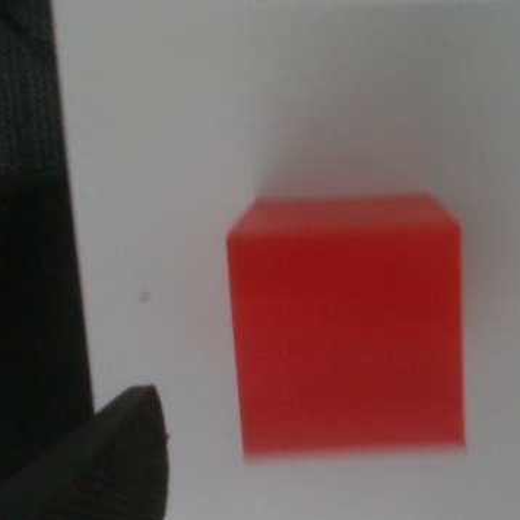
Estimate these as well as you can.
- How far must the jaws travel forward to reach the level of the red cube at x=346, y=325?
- Looks like 2.6 centimetres.
